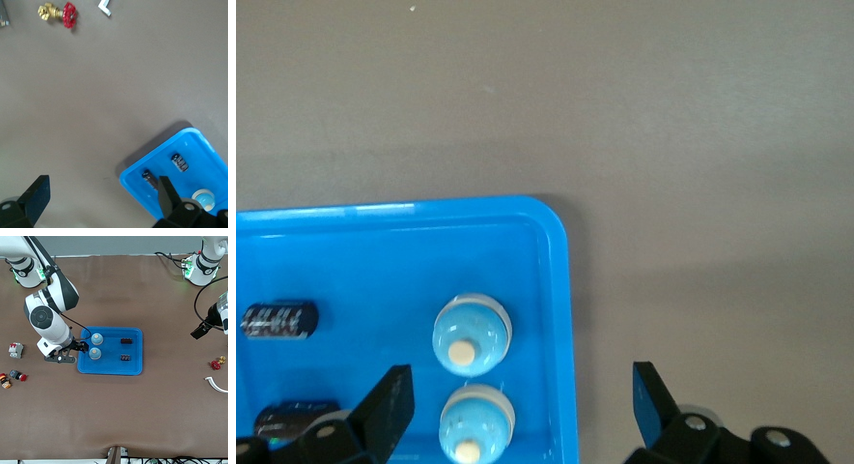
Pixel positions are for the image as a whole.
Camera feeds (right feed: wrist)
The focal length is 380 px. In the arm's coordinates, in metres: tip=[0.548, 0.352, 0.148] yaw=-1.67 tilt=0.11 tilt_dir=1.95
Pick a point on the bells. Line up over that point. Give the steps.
Bells: at (472, 334)
Going straight down, the gripper lands at: (546, 286)
Error right in the image ≈ -0.056 m
Error up in the image ≈ -0.036 m
Image right, in the arm's axes = (cos(yaw), sin(yaw)) = (cos(-1.67), sin(-1.67)) = (-0.099, -0.995)
Image up, in the arm's axes = (-sin(yaw), cos(yaw)) = (0.995, -0.099)
Move = error right × image right + error up × image up = -0.056 × (-0.099, -0.995) + (-0.036) × (0.995, -0.099) = (-0.030, 0.059) m
Target = tip + move = (0.548, 0.352) + (-0.030, 0.059) = (0.518, 0.411) m
Distance to move = √((-0.030)² + 0.059²) = 0.066 m
Lined up already (within 0.02 m)? 0.066 ≥ 0.02, so no
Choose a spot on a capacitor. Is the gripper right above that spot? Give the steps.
Capacitor: at (279, 320)
Going straight down, the gripper lands at: (546, 286)
Error right in the image ≈ -0.216 m
Error up in the image ≈ -0.030 m
Image right, in the arm's axes = (cos(yaw), sin(yaw)) = (cos(-1.67), sin(-1.67)) = (-0.099, -0.995)
Image up, in the arm's axes = (-sin(yaw), cos(yaw)) = (0.995, -0.099)
Move = error right × image right + error up × image up = -0.216 × (-0.099, -0.995) + (-0.030) × (0.995, -0.099) = (-0.008, 0.218) m
Target = tip + move = (0.548, 0.352) + (-0.008, 0.218) = (0.540, 0.570) m
Distance to move = √((-0.008)² + 0.218²) = 0.218 m
Lined up (within 0.02 m)? 0.218 ≥ 0.02, so no
